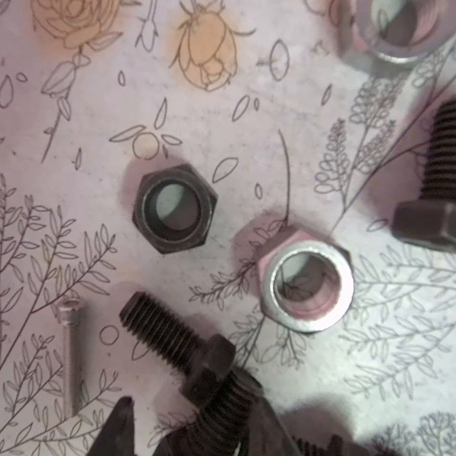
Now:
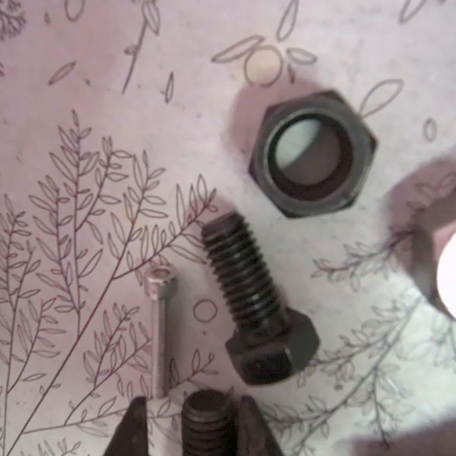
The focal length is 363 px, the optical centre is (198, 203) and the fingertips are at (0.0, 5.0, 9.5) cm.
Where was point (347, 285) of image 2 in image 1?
[215, 305]
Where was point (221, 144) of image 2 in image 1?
[118, 200]
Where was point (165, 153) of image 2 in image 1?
[75, 207]
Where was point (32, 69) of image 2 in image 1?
out of view
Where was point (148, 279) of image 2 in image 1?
[59, 309]
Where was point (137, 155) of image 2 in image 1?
[52, 209]
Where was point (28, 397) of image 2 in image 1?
out of view
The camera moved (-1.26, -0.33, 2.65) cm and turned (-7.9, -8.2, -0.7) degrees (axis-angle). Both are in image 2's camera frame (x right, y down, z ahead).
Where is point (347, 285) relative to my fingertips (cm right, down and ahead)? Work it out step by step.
Match in image 1: (215, 305)
Lens distortion: small
Without the rotation = (215, 305) rotated by (7.9, 8.2, 0.7) degrees = (266, 254)
Disparity in x = 266 - 347 = -81 px
Pixels from centre = 266 - 198 = 68 px
Depth = (focal length × move right - pixels from centre × move ahead) / disparity = (363 × (-1.26) - 68 × 2.65) / (-81) = (-457.38 - 180.2) / (-81) = -637.58 / (-81) = 7.9 cm
Right of the camera ≈ 3.2 cm
Down from the camera ≈ 1.6 cm
From the fingertips = (right, down, depth) - fingertips = (3.2, 1.6, 7.9) - (0.0, 5.0, 9.5) = (3.2, -3.4, -1.6) cm
Is that point where the fingertips would close? no
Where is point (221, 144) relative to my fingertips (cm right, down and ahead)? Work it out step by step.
Match in image 1: (118, 200)
Lens distortion: small
Without the rotation = (118, 200) rotated by (7.9, 8.2, 0.7) degrees = (171, 149)
Disparity in x = 171 - 221 = -50 px
Pixels from centre = 171 - 198 = -27 px
Depth = (focal length × move right - pixels from centre × move ahead) / disparity = (363 × (-1.26) - (-27) × 2.65) / (-50) = (-457.38 - (-71.55)) / (-50) = -385.83 / (-50) = 7.7 cm
Right of the camera = (x - centre x) × depth / focal length = (221 - 198) × 7.7 / 363 = 0.5 cm
Down from the camera = (y - centre y) × depth / focal length = (144 - 203) × 7.7 / 363 = -1.3 cm
From the fingertips = (right, down, depth) - fingertips = (0.5, -1.3, 7.7) - (0.0, 5.0, 9.5) = (0.5, -6.3, -1.8) cm
Is that point where the fingertips would close? no
